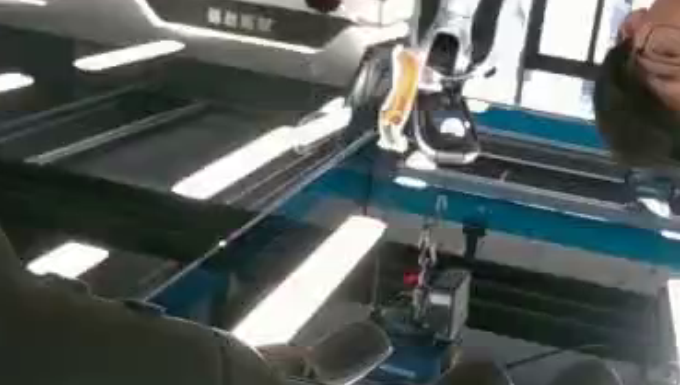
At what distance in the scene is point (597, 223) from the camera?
14.846ft

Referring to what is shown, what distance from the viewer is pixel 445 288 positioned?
2450 mm

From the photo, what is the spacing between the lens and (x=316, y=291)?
3.435 meters

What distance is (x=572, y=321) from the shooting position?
3.807m

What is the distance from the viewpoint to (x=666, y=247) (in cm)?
443.9

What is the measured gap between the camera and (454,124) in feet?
7.637

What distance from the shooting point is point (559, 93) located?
802.7 cm

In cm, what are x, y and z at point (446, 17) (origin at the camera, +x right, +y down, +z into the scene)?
(26.9, -43.7, 196.7)

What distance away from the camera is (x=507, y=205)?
15.487ft

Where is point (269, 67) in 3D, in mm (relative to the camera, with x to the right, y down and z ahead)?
(-652, -1237, 8062)

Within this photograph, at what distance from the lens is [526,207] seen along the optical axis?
4.677 m
